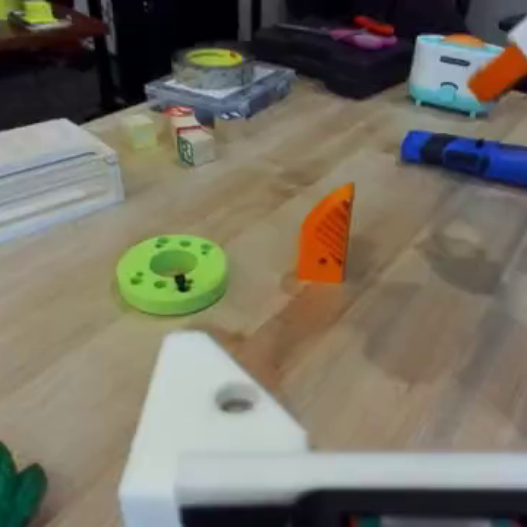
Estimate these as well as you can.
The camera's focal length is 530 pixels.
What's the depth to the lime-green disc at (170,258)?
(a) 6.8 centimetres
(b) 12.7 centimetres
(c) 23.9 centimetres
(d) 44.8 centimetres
(d)
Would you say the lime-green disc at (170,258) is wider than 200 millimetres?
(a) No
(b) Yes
(a)
